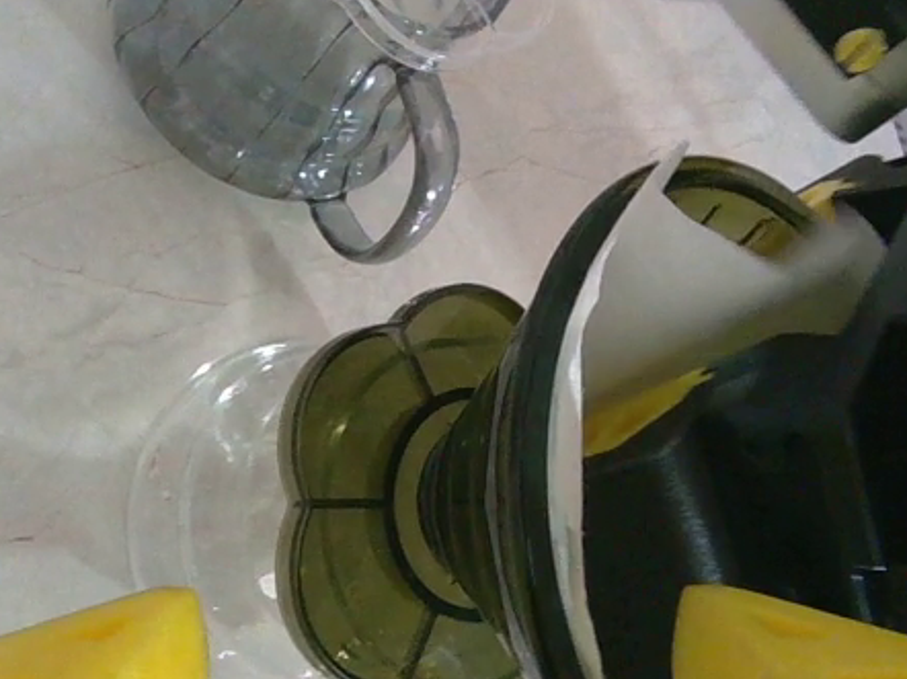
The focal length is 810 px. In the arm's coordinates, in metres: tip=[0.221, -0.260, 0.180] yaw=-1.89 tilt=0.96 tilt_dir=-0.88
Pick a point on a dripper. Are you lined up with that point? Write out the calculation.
Dripper: at (397, 517)
Where the gripper would land if lowered vertically: (74, 606)
Gap right in the image: about 0.035 m
Gap up in the image: about 0.018 m
Image right, in the arm's axes = (cos(yaw), sin(yaw)) = (cos(-1.89), sin(-1.89)) = (-0.314, -0.949)
Image up, in the arm's axes = (-sin(yaw), cos(yaw)) = (0.949, -0.314)
Move = gap right * image right + gap up * image up = 0.035 * (-0.314, -0.949) + 0.018 * (0.949, -0.314) = (0.006, -0.039) m
New position = tip + move = (0.221, -0.260) + (0.006, -0.039) = (0.227, -0.299) m
Length of the move = sqrt(0.006^2 + (-0.039)^2) = 0.039 m
Lined up (within 0.02 m)? 0.039 >= 0.02, so no
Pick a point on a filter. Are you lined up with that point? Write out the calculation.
Filter: at (715, 298)
Where the gripper would land if lowered vertically: (74, 606)
Gap right in the image: about 0.038 m
Gap up in the image: about 0.044 m
Image right, in the arm's axes = (cos(yaw), sin(yaw)) = (cos(-1.89), sin(-1.89)) = (-0.314, -0.949)
Image up, in the arm's axes = (-sin(yaw), cos(yaw)) = (0.949, -0.314)
Move = gap right * image right + gap up * image up = 0.038 * (-0.314, -0.949) + 0.044 * (0.949, -0.314) = (0.030, -0.050) m
New position = tip + move = (0.221, -0.260) + (0.030, -0.050) = (0.251, -0.310) m
Length of the move = sqrt(0.030^2 + (-0.050)^2) = 0.058 m
Lined up (within 0.02 m)? 0.058 >= 0.02, so no
